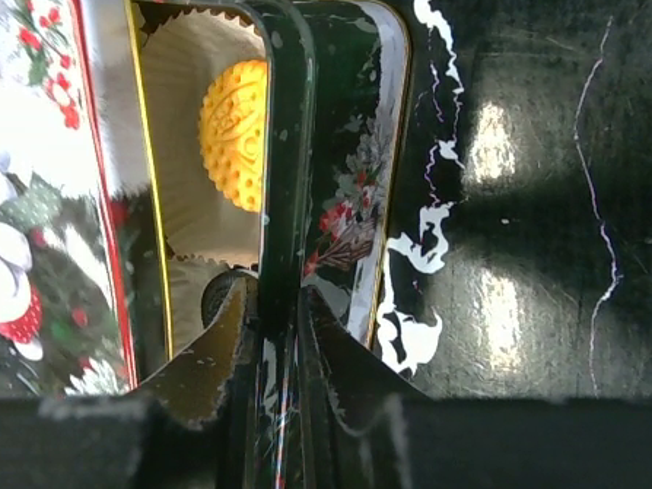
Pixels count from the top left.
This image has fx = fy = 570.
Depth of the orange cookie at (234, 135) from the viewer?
Approx. 17.3 cm
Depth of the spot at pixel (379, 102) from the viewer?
Approx. 14.6 cm
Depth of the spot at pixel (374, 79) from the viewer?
Approx. 14.0 cm
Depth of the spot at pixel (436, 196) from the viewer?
Approx. 16.1 cm
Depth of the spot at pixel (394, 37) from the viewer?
Approx. 14.4 cm
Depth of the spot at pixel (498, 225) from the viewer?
Approx. 15.3 cm
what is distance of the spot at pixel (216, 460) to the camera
Approx. 6.0 cm
